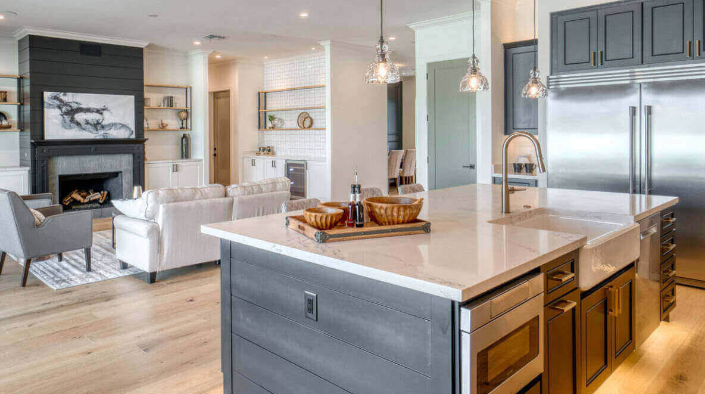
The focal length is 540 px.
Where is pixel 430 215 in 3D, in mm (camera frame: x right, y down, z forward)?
(392, 96, 2883)

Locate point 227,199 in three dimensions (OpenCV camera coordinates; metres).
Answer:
(-1.17, 0.02, 4.92)

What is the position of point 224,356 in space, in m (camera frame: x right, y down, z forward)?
(-0.60, 0.74, 2.48)

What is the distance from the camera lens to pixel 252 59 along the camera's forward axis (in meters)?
10.2

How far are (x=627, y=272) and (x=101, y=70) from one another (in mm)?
7408

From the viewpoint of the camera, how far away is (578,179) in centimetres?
525

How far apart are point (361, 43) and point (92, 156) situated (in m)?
4.53

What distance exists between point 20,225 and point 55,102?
12.2 ft

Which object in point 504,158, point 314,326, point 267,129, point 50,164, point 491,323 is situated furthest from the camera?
point 267,129

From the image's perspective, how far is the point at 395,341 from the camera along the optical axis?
5.74ft

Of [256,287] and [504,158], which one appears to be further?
[504,158]

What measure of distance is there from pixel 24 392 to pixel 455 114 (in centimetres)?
542

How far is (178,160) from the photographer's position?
916 centimetres

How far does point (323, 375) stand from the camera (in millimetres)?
2002

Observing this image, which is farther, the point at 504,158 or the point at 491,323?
the point at 504,158

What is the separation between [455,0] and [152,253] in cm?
415

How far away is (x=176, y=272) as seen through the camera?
4924mm

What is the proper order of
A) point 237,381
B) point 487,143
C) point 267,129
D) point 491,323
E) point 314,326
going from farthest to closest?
point 267,129
point 487,143
point 237,381
point 314,326
point 491,323

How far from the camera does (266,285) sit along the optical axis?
7.21 ft

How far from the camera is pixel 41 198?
5.94m

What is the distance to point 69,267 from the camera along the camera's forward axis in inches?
193

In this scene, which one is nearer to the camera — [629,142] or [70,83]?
[629,142]

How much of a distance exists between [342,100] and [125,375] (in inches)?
260
